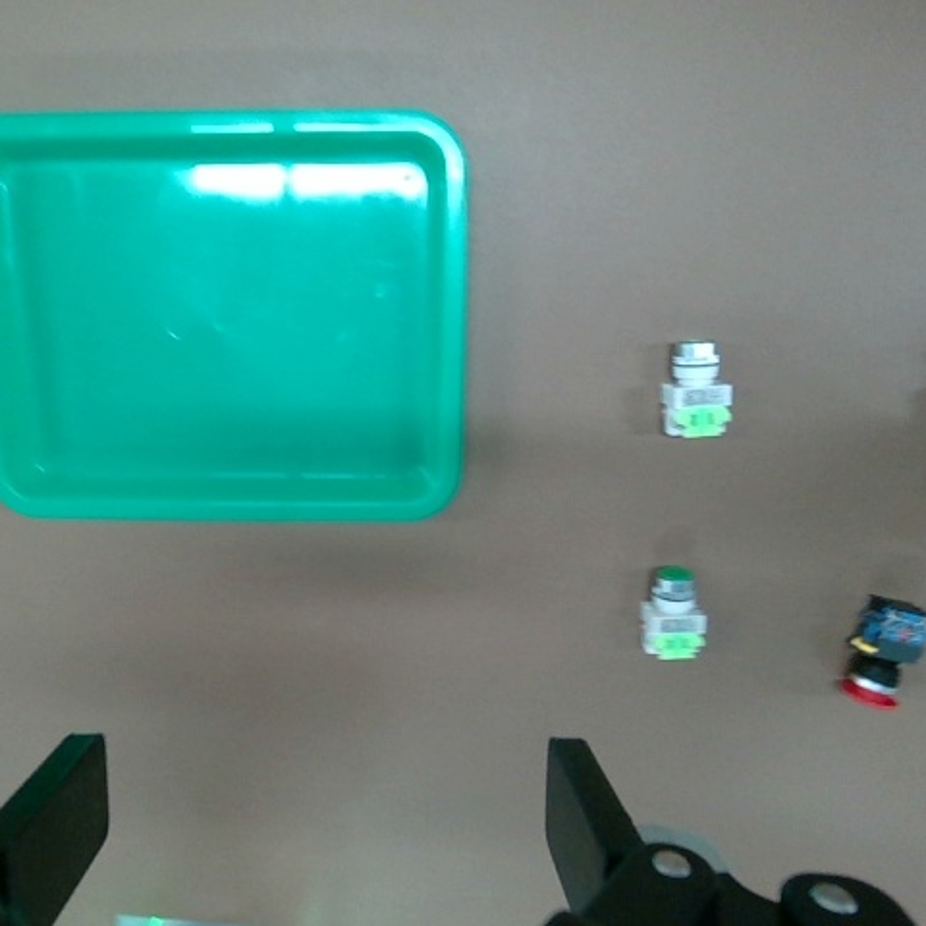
What is the green tray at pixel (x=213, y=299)'s position relative to the fingertips, in the tool frame?
Answer:
About 10.2 centimetres to the left, 14.8 centimetres up and 35.9 centimetres forward.
